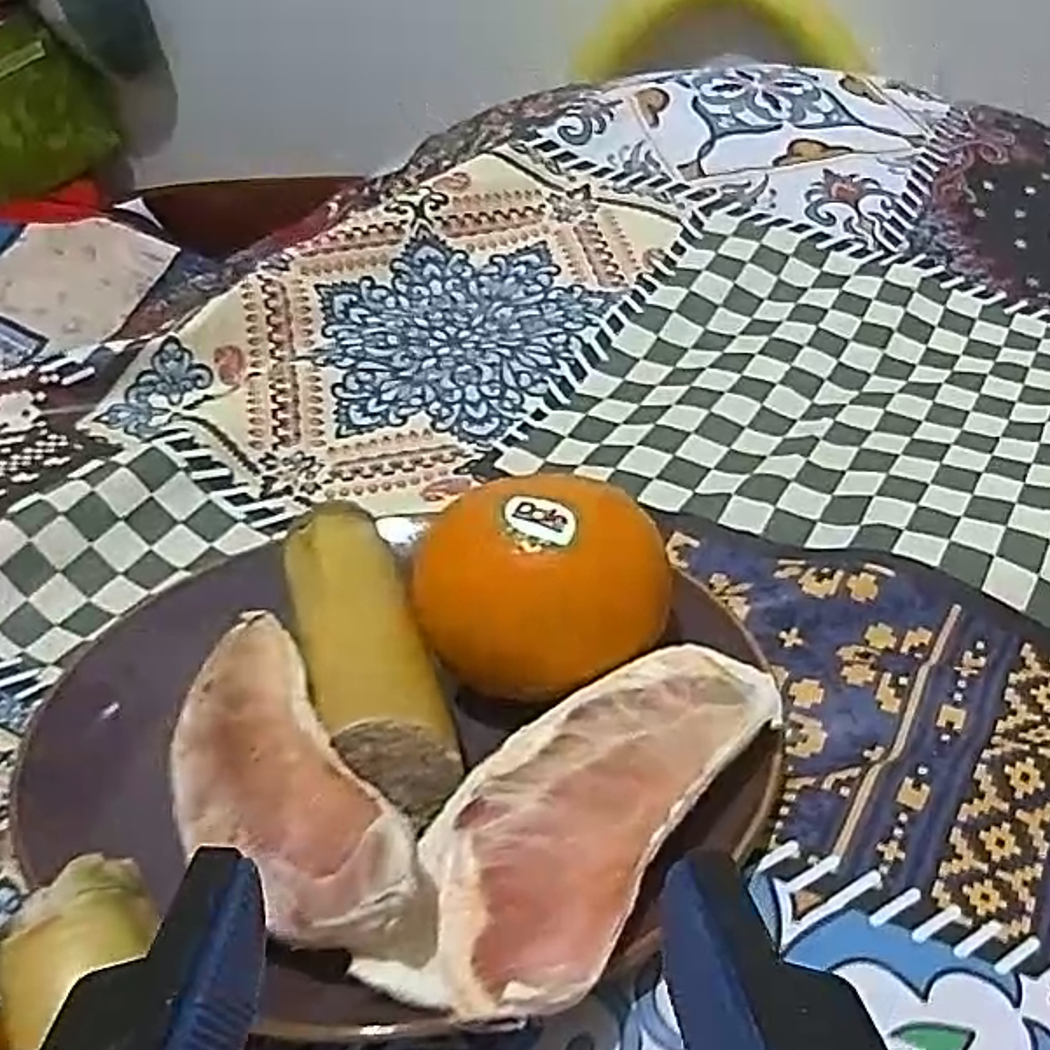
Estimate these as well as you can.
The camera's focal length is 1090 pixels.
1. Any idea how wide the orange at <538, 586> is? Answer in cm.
6.4cm
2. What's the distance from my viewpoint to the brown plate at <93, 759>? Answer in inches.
10.8in
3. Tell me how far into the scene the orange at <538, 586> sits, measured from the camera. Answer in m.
0.256m
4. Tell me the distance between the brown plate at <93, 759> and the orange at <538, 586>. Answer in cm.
12.5cm
